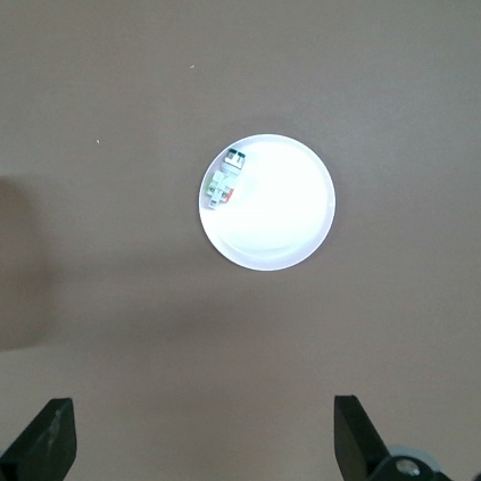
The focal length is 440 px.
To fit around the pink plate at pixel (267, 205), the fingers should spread 186 mm.
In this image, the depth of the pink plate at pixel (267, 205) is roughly 610 mm.
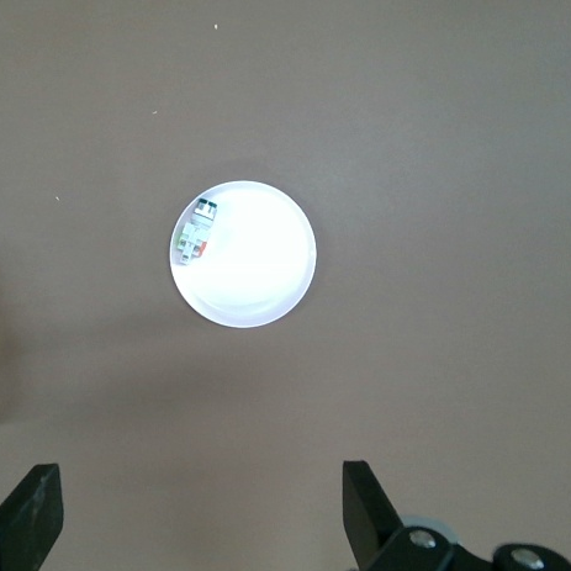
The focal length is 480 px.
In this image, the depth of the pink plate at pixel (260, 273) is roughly 615 mm.
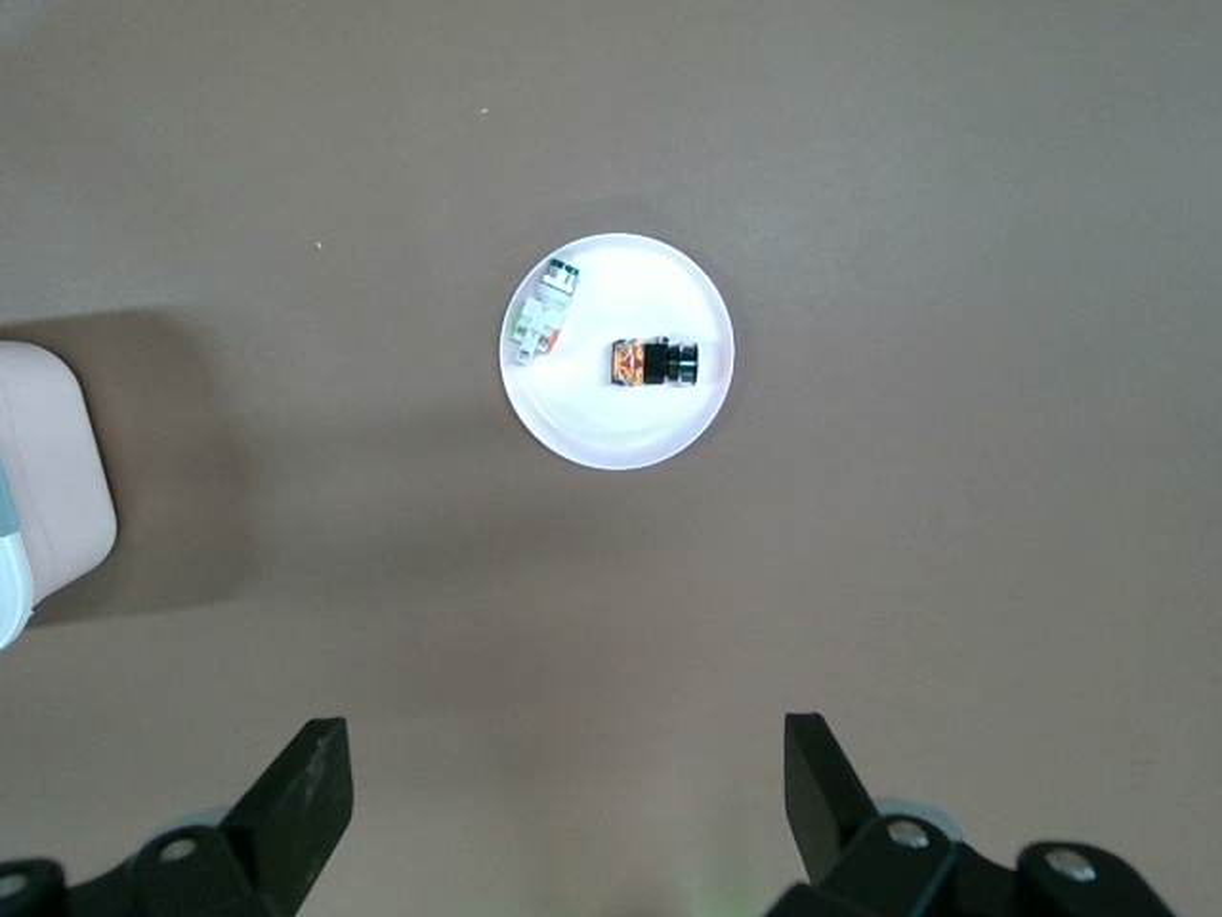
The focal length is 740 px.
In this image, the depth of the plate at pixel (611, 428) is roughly 607 mm.
